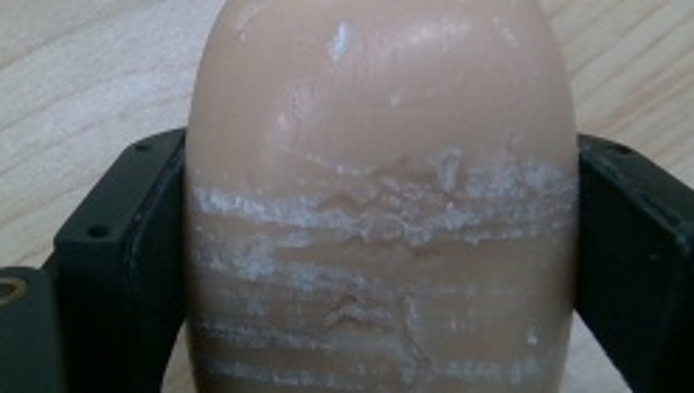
> the depth at the pinkish-tan soap bar at (383, 223)? Answer in a sentence.
The estimated depth of the pinkish-tan soap bar at (383, 223) from the camera is 2.8 inches.
> I'd like the distance from the camera to the point at (445, 80). Answer in a sentence.
Judging by eye, the point at (445, 80) is 2.7 inches from the camera.
> Which sits further from the lens, the point at (125, 136) or the point at (125, 296)? Answer in a sentence.
When the point at (125, 296) and the point at (125, 136) are compared by camera distance, the farther is the point at (125, 136).
> Checking: how far is the point at (144, 377) from my camera right now? Answer in a sentence.
The z-distance from the camera to the point at (144, 377) is 2.8 inches.
> Less than 4.4 inches between the lens and the point at (644, 181)? (Y/N)
Y.
